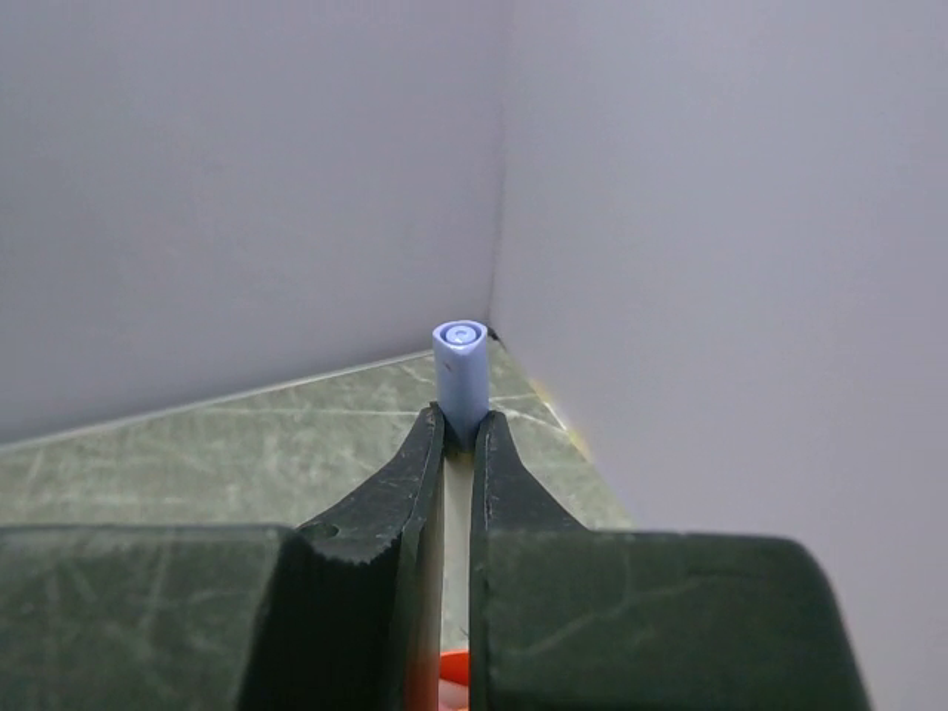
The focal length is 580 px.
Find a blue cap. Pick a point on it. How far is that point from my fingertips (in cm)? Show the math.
Where the fingertips would meet: pixel (464, 424), depth ≈ 14.9 cm
Blue cap: pixel (462, 374), depth ≈ 12.9 cm
Ahead = object depth − fingertip depth = 12.9 − 14.9 = -2.0 cm
Right of the fingertips ≈ 0.0 cm
Down from the fingertips ≈ -1.4 cm
Straight-line distance = √(ahead² + right² + down²) = √((-2.0)² + 0.0² + (-1.4)²) = 2.4 cm
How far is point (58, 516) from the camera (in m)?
0.534
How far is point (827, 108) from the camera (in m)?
0.310
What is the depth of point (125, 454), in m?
0.597
